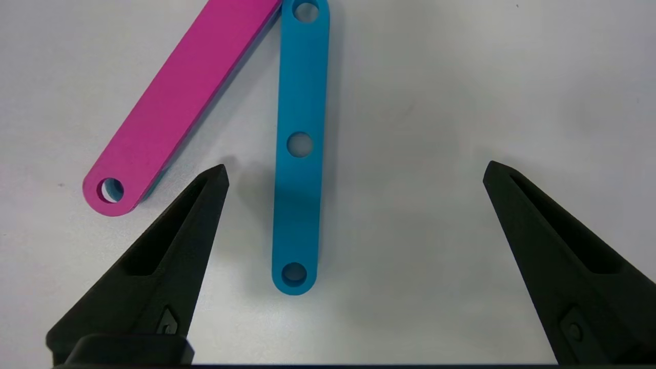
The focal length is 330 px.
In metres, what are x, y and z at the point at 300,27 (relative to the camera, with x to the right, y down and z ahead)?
(-0.011, -0.060, 0.123)

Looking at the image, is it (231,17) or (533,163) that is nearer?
(231,17)

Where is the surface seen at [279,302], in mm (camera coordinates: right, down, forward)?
(-22, 48, 141)

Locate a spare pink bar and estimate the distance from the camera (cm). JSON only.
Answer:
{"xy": [178, 104], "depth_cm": 12.1}

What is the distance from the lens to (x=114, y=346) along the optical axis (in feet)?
0.198

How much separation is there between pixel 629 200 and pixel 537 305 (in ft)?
0.323

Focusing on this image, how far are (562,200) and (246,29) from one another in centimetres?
15.0

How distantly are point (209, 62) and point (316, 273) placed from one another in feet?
0.292

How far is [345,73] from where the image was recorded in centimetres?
13.7

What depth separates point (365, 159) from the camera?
13.9 centimetres

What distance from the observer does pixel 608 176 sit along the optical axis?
148mm

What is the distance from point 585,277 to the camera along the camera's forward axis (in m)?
0.074

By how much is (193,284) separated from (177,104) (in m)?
0.066

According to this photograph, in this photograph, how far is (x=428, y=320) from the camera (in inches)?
5.73

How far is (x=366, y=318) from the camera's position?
144 millimetres

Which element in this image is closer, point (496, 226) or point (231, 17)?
point (231, 17)

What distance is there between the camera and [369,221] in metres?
0.141
